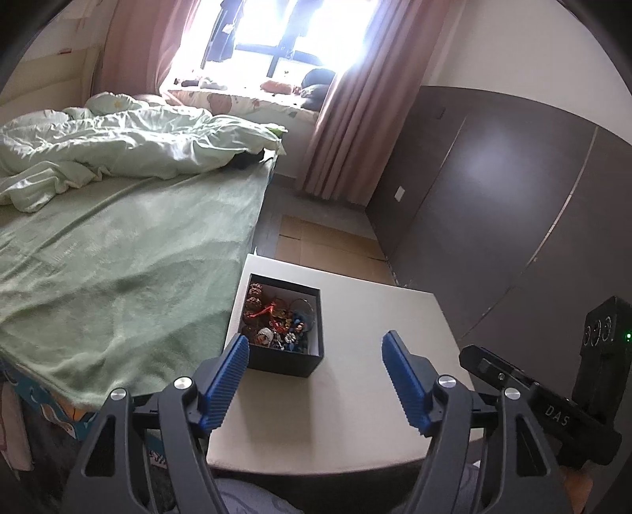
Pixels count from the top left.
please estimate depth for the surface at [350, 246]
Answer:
1487mm, roughly.
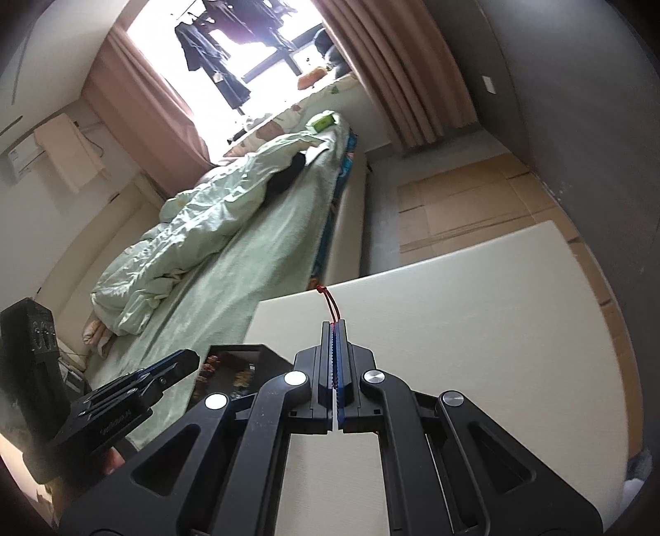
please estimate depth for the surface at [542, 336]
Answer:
149mm, roughly.
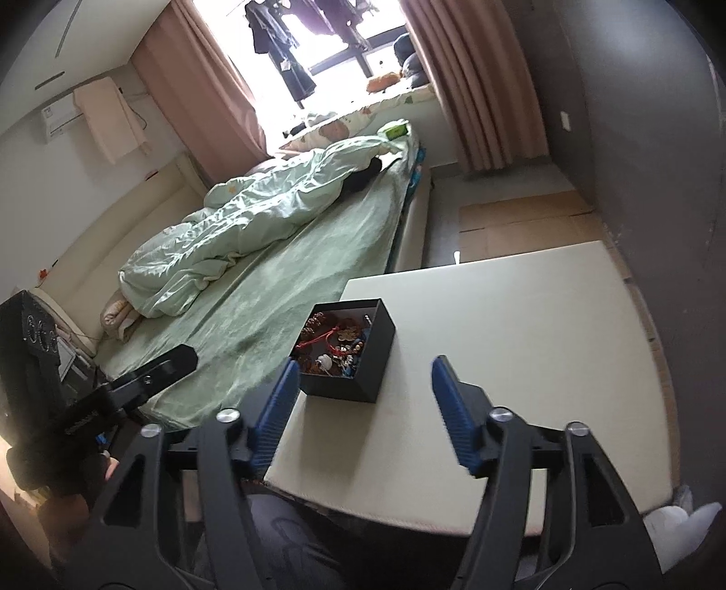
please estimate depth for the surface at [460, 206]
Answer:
1391mm, roughly.
